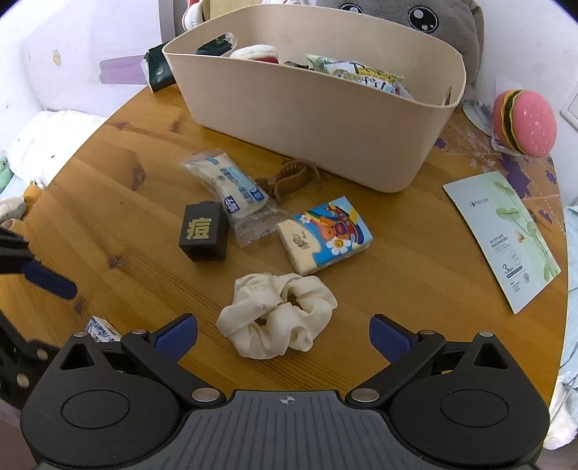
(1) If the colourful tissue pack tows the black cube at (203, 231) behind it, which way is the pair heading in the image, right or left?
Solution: right
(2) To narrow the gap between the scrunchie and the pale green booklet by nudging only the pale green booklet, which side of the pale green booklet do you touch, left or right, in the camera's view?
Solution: right
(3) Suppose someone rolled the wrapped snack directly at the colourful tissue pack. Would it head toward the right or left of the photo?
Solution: right
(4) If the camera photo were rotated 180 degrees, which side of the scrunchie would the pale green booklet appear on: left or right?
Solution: left
